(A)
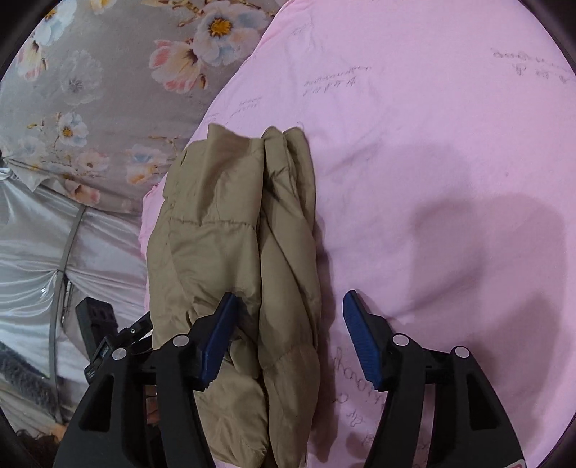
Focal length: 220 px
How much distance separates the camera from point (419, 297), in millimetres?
84
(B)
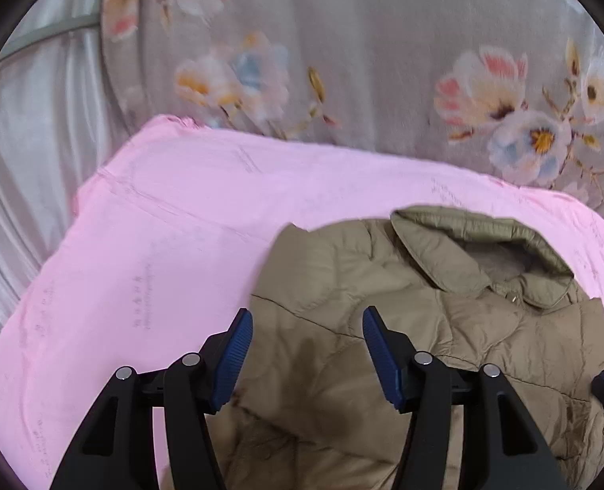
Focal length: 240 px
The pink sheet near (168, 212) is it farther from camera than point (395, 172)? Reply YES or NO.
NO
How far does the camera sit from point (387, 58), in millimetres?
288
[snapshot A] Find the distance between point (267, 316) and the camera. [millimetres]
107
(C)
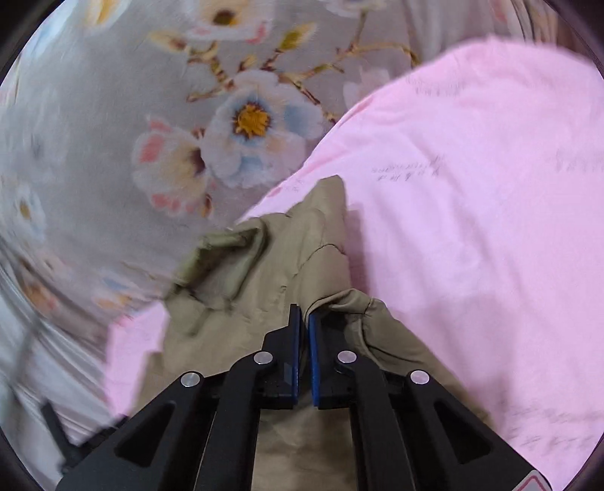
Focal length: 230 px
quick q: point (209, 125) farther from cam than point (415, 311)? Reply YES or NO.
YES
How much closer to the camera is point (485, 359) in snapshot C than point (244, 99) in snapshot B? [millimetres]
317
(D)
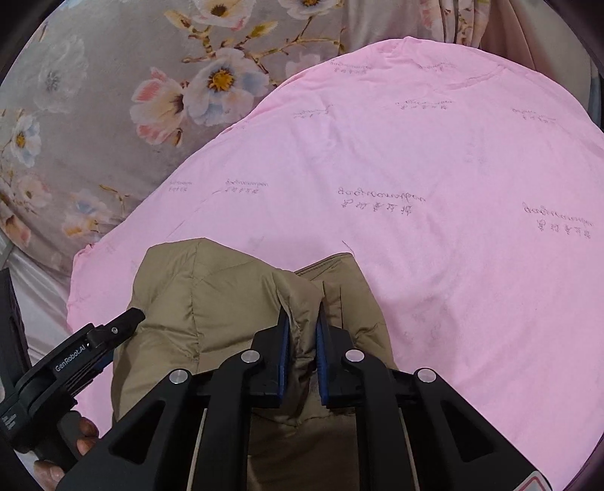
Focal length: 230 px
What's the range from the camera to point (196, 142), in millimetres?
551
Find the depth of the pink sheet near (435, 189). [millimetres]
209
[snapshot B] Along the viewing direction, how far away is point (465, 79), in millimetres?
262
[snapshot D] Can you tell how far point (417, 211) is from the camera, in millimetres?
207
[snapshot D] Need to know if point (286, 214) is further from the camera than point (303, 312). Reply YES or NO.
YES
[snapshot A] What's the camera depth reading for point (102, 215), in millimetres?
752
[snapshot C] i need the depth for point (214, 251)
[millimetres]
308
